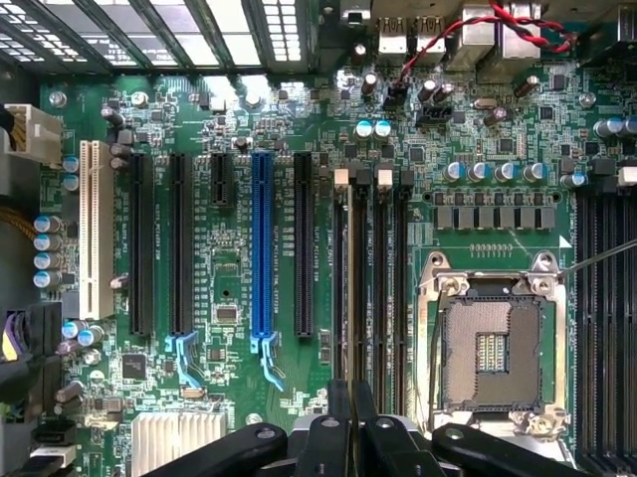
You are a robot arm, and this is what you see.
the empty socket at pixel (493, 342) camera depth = 0.198 m.
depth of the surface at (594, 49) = 0.189 m.
